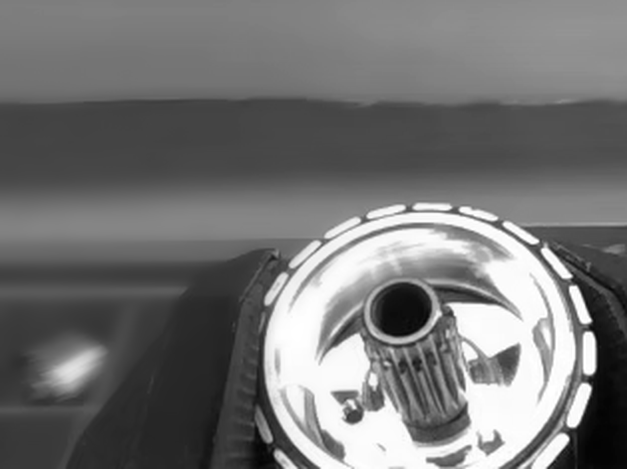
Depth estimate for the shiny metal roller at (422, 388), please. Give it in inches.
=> By my estimate, the shiny metal roller at (422, 388) is 3.1 in from the camera.
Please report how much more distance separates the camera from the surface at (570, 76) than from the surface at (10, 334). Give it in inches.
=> Subtracting the depth of the surface at (10, 334) from that of the surface at (570, 76) gives 10.0 in.
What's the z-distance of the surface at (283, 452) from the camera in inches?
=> Seen from the camera, the surface at (283, 452) lies at a depth of 3.1 in.
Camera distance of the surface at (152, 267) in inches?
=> From the lens, the surface at (152, 267) is about 11.5 in away.
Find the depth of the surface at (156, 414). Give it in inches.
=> The distance between the lens and the surface at (156, 414) is 2.8 in.
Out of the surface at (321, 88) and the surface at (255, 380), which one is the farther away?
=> Of the two, the surface at (321, 88) and the surface at (255, 380), the farther is the surface at (321, 88).
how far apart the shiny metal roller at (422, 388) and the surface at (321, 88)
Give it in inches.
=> The distance of the shiny metal roller at (422, 388) from the surface at (321, 88) is about 19.1 in.
